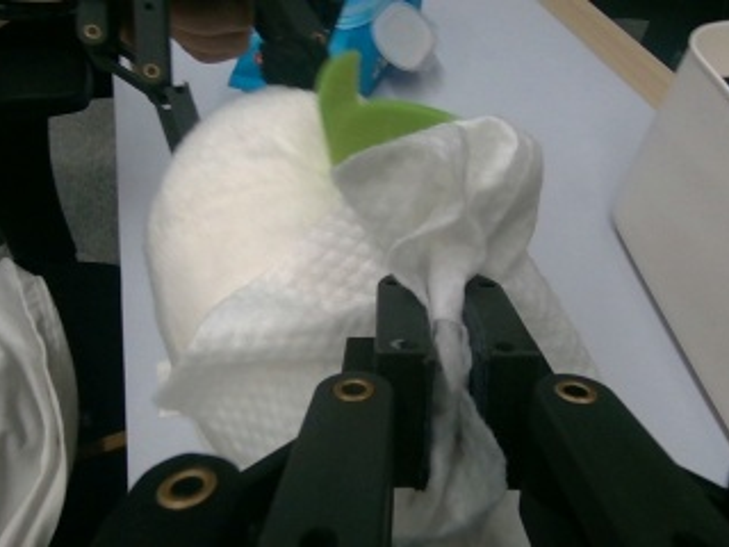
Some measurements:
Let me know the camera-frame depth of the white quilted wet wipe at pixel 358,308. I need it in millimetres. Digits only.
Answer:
107
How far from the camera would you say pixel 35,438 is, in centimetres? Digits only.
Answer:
34.6
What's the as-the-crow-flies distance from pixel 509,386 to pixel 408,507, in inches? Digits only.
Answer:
1.1
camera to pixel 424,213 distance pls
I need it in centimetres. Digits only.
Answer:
10.6
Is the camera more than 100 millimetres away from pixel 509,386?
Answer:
No
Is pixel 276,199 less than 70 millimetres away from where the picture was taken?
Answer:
No
